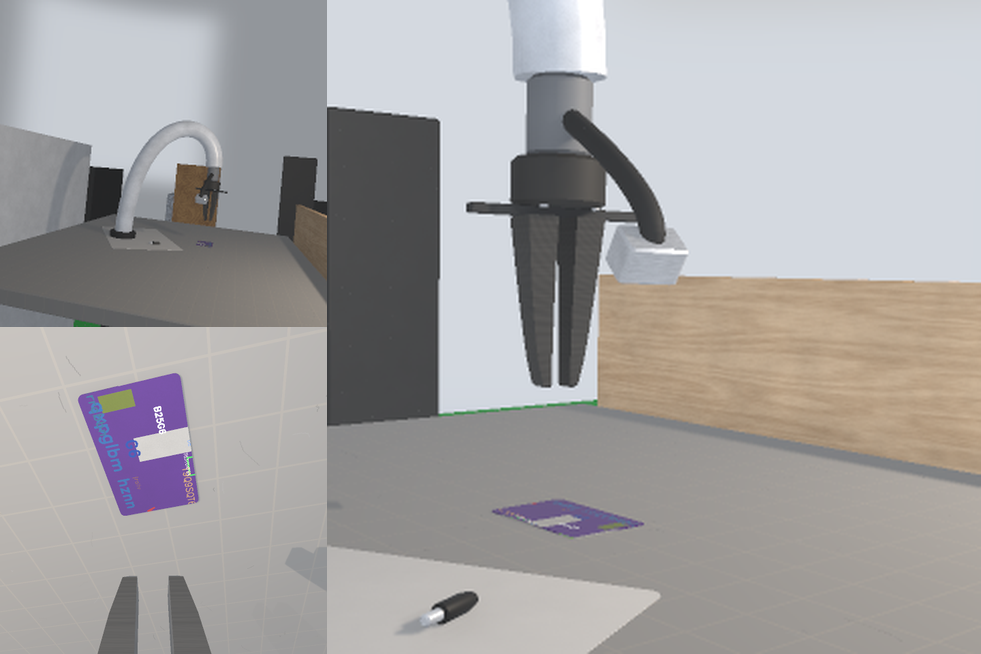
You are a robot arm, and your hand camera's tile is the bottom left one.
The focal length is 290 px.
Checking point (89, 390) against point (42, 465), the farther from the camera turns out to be point (42, 465).
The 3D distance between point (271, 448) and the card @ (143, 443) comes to 76 millimetres.
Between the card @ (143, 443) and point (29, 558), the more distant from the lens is point (29, 558).
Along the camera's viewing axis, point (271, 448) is 173 millimetres out.
